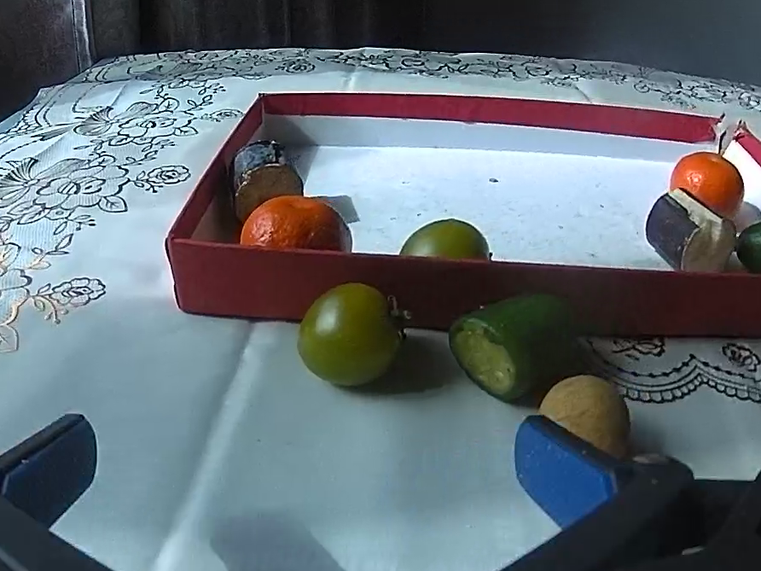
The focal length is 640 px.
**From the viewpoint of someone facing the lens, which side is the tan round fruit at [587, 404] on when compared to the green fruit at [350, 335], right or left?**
left

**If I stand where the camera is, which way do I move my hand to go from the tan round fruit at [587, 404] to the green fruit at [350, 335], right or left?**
left

